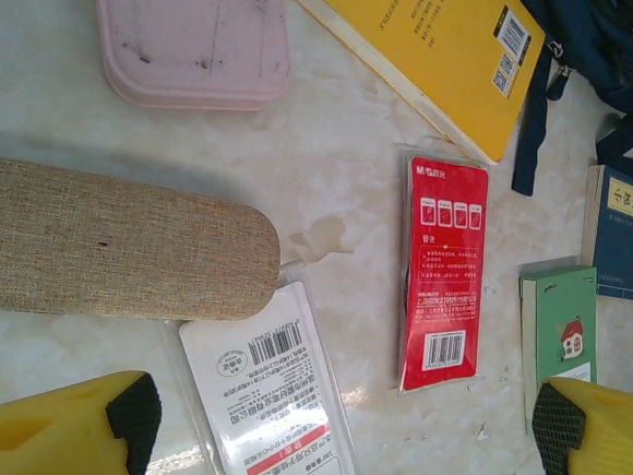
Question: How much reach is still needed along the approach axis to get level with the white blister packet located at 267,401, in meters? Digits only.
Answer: 0.110

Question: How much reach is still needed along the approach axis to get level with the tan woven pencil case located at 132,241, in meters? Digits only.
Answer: 0.095

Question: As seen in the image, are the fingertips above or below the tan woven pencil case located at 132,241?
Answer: below

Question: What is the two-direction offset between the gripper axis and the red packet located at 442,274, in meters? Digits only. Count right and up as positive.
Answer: [0.070, -0.086]

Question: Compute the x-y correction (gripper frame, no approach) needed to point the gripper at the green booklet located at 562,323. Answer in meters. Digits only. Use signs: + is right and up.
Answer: [0.191, -0.159]

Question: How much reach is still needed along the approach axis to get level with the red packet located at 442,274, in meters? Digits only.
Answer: 0.197

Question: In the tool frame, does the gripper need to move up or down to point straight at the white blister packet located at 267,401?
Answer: down

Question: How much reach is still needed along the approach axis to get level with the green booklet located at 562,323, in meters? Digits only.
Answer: 0.236

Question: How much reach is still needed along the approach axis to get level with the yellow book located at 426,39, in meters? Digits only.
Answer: 0.258

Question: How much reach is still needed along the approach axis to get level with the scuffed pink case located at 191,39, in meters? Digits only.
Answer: 0.155

